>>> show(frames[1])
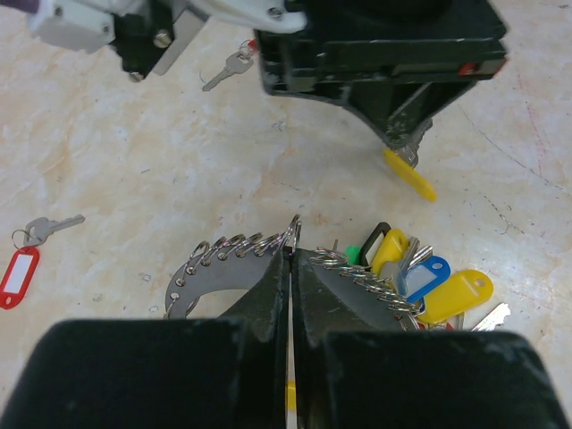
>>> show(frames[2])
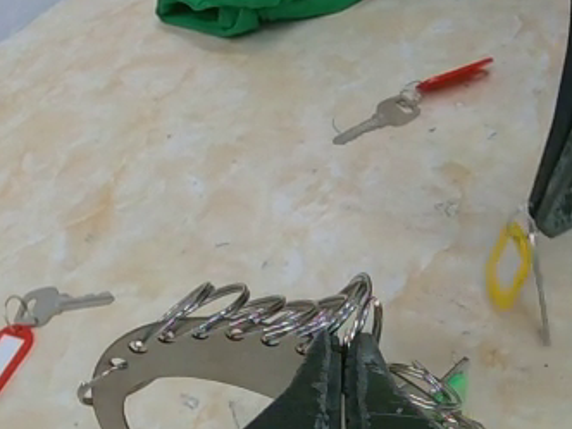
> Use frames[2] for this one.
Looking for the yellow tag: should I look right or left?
right
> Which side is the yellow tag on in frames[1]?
right
